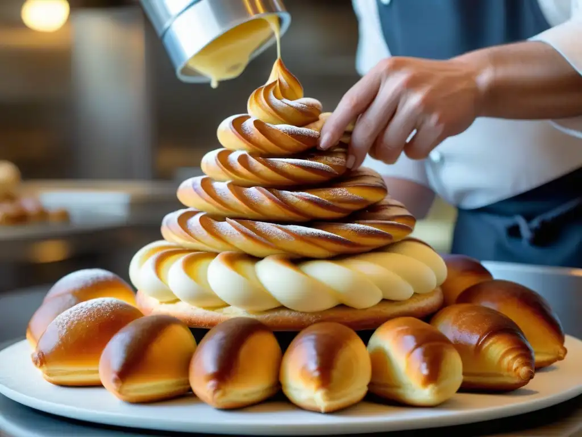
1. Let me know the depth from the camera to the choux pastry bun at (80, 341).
86.8 centimeters.
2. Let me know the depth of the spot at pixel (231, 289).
88.6 centimeters.
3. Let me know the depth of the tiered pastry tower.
91.8 centimeters.
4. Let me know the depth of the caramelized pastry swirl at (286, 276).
88.3 centimeters.
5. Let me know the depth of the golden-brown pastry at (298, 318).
89.8 centimeters.
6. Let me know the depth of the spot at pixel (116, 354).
82.3 centimeters.
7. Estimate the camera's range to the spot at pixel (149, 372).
81.7 centimeters.
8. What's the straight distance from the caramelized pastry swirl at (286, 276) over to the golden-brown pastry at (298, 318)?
4.0 centimeters.
